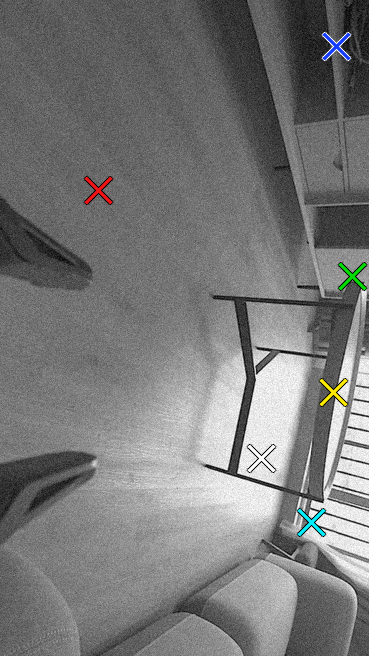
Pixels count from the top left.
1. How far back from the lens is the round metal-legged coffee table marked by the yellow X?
Roughly 1.27 m.
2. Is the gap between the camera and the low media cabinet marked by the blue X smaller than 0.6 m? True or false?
False.
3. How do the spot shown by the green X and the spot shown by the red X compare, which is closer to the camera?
The spot shown by the red X.
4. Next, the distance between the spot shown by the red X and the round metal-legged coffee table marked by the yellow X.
Roughly 0.88 m.
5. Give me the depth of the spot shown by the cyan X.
Roughly 3.82 m.
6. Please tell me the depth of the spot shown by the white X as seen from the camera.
Roughly 2.52 m.
